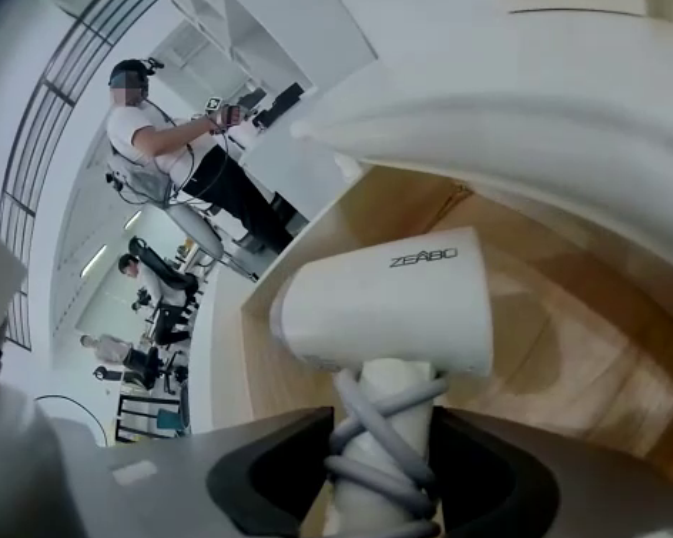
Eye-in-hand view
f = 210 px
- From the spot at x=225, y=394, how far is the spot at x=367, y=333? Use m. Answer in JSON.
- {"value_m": 0.114}
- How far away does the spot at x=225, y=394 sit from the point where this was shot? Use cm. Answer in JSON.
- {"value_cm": 12.6}
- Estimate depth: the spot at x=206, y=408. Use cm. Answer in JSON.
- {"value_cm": 11.5}
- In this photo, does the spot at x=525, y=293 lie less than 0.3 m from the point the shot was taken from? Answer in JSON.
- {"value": true}
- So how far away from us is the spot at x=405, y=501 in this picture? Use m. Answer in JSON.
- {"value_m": 0.047}
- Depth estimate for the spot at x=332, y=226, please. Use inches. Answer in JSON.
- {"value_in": 7.9}
